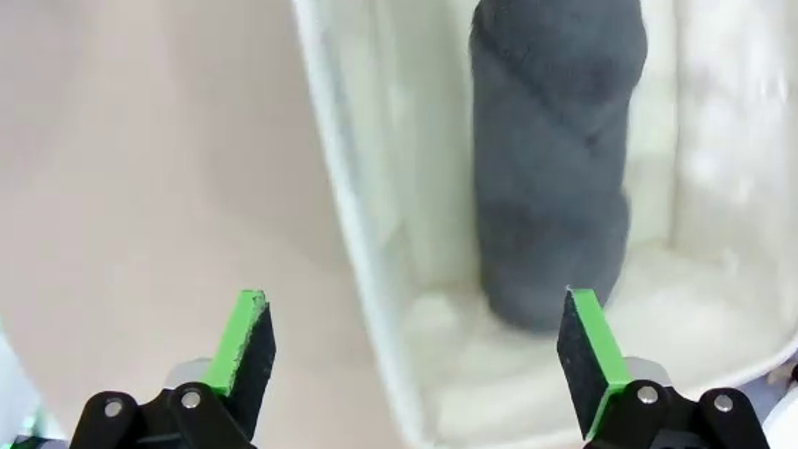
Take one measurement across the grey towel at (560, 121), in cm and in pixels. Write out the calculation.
Actual span: about 7.0 cm
Opposite edges: (474, 121), (627, 121)
Span in the image = 627 - 474 = 153 px
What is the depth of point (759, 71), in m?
0.22
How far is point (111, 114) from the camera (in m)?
0.26
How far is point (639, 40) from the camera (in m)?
0.21
